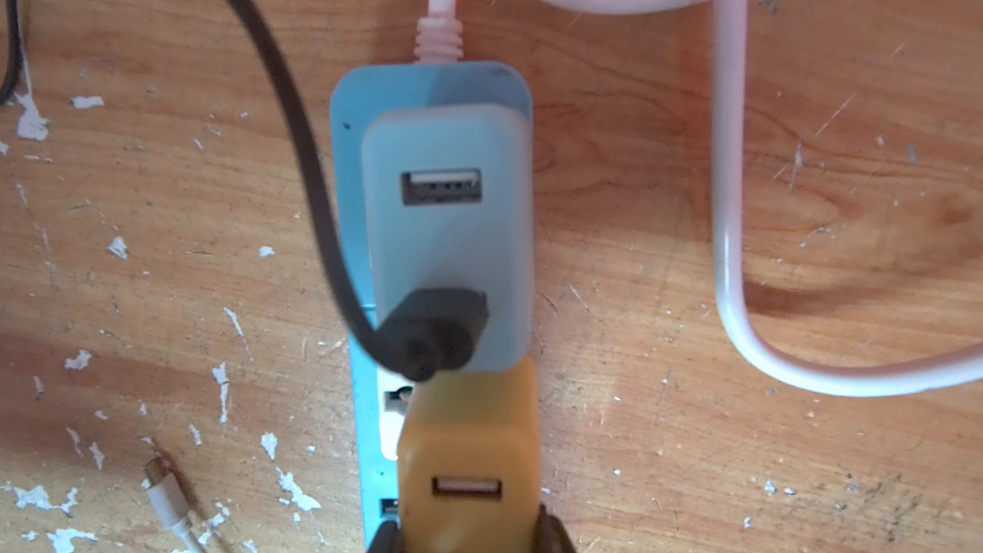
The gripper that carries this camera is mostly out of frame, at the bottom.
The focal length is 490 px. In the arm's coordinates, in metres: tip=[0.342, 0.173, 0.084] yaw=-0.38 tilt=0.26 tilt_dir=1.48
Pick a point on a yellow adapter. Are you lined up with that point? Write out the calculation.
Yellow adapter: pixel (469, 443)
Going straight down, the gripper lands at: (474, 546)
Gap right in the image ≈ -0.001 m
Gap up in the image ≈ 0.024 m
Image right, in the arm's axes = (cos(yaw), sin(yaw)) = (cos(-0.38), sin(-0.38)) = (0.929, -0.371)
Image up, in the arm's axes = (-sin(yaw), cos(yaw)) = (0.371, 0.929)
Move = gap right * image right + gap up * image up = -0.001 * (0.929, -0.371) + 0.024 * (0.371, 0.929) = (0.008, 0.023) m
Goal = tip + move = (0.342, 0.173) + (0.008, 0.023) = (0.350, 0.196) m
Length of the move = sqrt(0.008^2 + 0.023^2) = 0.024 m
Lined up (within 0.02 m)? 0.024 >= 0.02, so no
